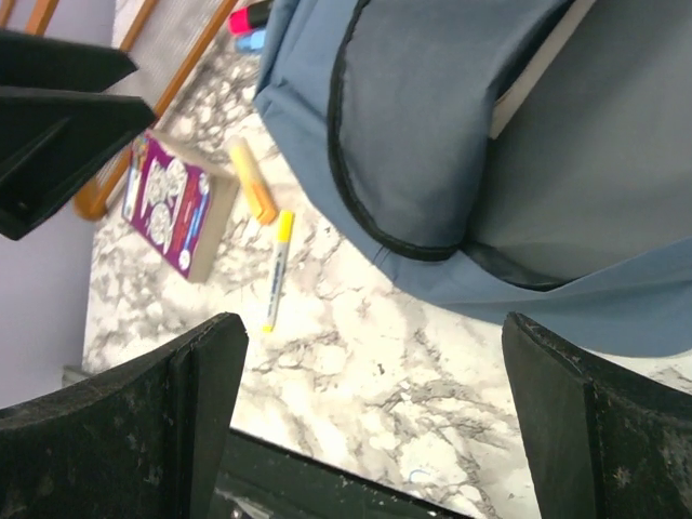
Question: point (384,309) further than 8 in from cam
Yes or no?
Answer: yes

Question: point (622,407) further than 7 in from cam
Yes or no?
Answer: no

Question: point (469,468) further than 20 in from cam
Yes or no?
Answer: no

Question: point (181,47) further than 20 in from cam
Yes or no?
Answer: yes

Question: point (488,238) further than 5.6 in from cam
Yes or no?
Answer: yes

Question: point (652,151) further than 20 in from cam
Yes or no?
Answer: no

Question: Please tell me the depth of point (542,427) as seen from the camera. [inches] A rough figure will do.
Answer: 4

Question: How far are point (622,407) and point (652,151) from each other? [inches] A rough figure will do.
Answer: 9

